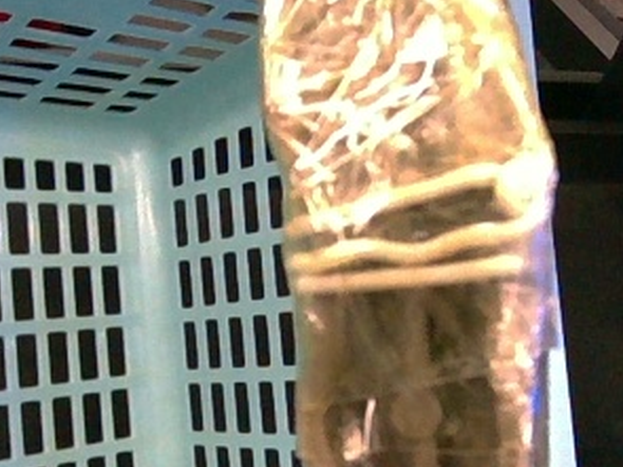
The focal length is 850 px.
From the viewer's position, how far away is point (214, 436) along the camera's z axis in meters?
0.34

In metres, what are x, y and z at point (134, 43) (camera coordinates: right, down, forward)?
(-0.059, -0.064, 0.283)

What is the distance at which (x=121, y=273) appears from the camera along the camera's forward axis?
36.1cm

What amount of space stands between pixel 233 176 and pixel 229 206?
0.01m

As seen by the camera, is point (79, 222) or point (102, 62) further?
point (79, 222)

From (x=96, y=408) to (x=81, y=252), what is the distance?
0.215ft

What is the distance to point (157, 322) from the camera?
0.36 metres

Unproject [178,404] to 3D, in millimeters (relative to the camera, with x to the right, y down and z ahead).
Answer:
(-56, 73, 356)

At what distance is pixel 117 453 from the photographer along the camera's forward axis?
34.6cm

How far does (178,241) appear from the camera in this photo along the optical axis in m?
0.36

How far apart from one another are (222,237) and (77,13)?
0.11 m

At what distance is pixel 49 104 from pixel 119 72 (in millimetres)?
41

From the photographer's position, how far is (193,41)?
0.953ft

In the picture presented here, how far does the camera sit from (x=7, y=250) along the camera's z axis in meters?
0.33

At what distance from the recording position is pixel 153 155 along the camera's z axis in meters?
0.37
